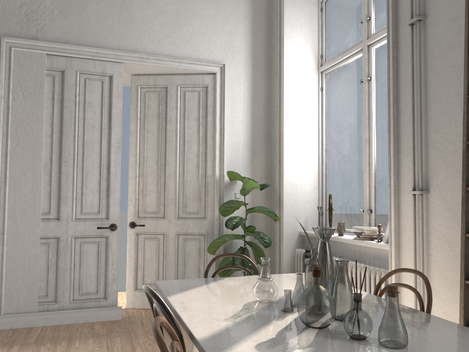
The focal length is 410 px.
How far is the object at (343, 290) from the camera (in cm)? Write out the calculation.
Edge pixels: (337, 258), (343, 320)
Real span ≈ 27.1 cm
Span in the image = √((343 − 337)² + (320 − 258)²) = 62 px
Distance = focal length × real span / span in the image = 410 × 27.1 / 62 = 179.2 cm
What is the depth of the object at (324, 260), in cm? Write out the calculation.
Edge pixels: (329, 227), (330, 294)
Real span ≈ 32.8 cm
Span in the image = √((330 − 329)² + (294 − 227)²) = 67 px
Distance = focal length × real span / span in the image = 410 × 32.8 / 67 = 200.7 cm
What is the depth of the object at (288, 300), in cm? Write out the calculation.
Edge pixels: (287, 289), (287, 312)
Real span ≈ 10.7 cm
Span in the image = 312 − 289 = 23 px
Distance = focal length × real span / span in the image = 410 × 10.7 / 23 = 190.7 cm
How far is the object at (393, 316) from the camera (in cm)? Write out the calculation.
Edge pixels: (393, 283), (392, 348)
Real span ≈ 23.3 cm
Span in the image = √((393 − 392)² + (348 − 283)²) = 65 px
Distance = focal length × real span / span in the image = 410 × 23.3 / 65 = 147.0 cm
